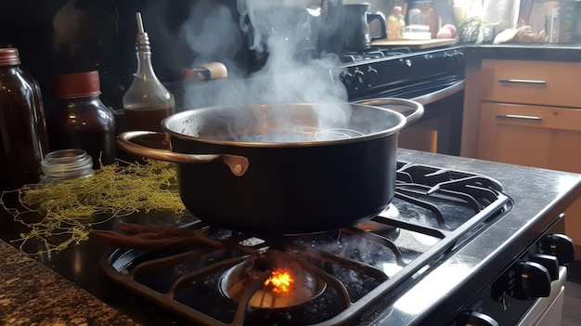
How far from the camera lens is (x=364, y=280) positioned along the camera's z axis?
599 millimetres

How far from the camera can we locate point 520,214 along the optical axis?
746mm

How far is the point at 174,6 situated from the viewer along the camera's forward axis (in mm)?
1285

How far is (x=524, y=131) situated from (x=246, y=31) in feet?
4.24

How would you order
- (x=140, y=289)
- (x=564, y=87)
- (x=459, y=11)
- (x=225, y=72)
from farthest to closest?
(x=459, y=11) → (x=564, y=87) → (x=225, y=72) → (x=140, y=289)

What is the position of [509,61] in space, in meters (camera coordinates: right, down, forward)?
(0.88, -0.41, 2.20)

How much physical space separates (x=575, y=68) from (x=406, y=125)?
172cm

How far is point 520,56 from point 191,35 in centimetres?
141

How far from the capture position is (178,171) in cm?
64

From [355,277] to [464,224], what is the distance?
178 mm

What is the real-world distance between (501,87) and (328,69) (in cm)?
99

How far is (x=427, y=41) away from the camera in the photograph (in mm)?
2258

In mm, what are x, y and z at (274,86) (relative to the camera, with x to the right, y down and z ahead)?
(-38, -179, 1290)

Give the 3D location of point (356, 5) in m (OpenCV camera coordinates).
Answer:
(0.25, -0.60, 2.10)

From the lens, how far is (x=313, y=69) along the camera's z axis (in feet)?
4.81

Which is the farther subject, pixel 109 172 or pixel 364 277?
pixel 109 172

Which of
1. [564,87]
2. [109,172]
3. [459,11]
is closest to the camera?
[109,172]

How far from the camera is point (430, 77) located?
82.2 inches

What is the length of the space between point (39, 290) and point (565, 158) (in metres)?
2.06

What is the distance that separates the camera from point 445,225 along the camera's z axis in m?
0.74

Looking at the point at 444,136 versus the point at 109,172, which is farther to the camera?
the point at 444,136

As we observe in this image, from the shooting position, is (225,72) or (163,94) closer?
(163,94)

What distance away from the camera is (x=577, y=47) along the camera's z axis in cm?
210
